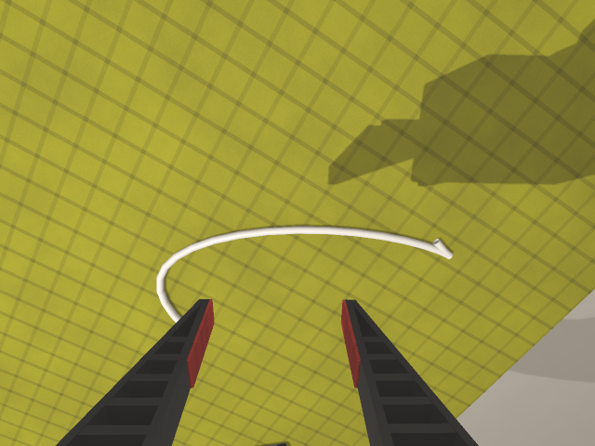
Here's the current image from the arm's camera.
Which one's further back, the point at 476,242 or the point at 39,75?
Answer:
Of the pair the point at 476,242 and the point at 39,75, the one farther out is the point at 476,242.
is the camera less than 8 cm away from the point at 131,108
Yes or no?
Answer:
No.
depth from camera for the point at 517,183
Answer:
The point at 517,183 has a depth from the camera of 22.0 cm.
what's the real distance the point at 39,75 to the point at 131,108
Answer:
The point at 131,108 lies at a distance from the point at 39,75 of about 5.3 cm.
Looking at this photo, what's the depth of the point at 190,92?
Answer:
In camera coordinates, the point at 190,92 has a depth of 20.1 cm.
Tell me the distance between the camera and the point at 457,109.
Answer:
From the viewpoint of this photo, the point at 457,109 is 20.4 cm away.
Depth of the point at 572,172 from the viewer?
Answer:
In camera coordinates, the point at 572,172 has a depth of 21.7 cm.
